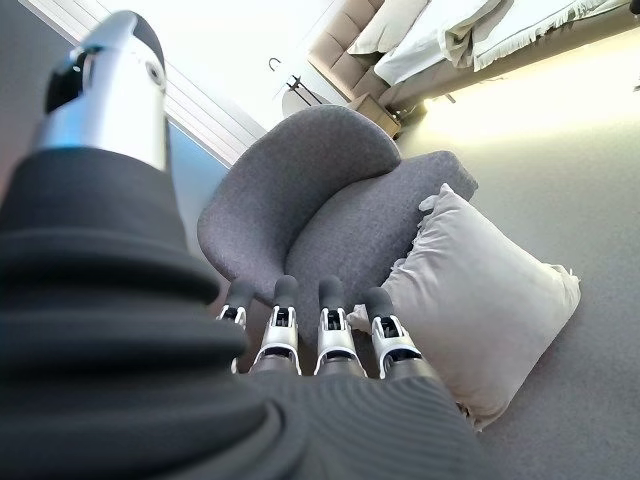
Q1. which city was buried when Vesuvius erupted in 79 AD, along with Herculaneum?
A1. Pompeii was buried in that eruption.

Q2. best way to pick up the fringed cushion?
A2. Pinch a corner firmly and lift

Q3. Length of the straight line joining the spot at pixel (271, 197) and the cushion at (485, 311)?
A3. 0.85 meters

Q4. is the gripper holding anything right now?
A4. No, the fingers are extended and not gripping anything.

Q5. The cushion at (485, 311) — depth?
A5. 0.63 meters

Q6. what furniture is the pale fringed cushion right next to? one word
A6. Armchair

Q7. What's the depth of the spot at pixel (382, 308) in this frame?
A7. 0.14 meters

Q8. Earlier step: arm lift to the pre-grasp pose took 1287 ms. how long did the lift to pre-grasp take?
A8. 1287 ms

